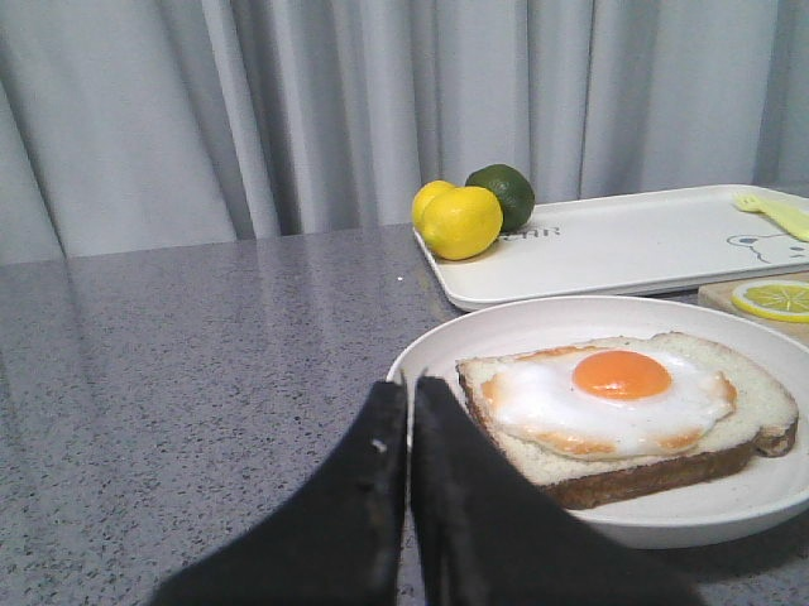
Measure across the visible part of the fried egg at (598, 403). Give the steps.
True size ≈ 10.2 cm
Edges: (489, 403), (733, 403)
Size in the image = 733 - 489 = 244 px
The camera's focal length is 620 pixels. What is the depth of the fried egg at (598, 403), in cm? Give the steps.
Distance from the camera = focal length · true size / size in the image = 620 · 10.2 / 244 = 25.9 cm
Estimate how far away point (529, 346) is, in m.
0.36
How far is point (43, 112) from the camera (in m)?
0.65
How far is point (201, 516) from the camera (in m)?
0.26
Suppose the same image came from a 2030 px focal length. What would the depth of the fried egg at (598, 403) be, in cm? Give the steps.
Distance from the camera = focal length · true size / size in the image = 2030 · 10.2 / 244 = 84.9 cm
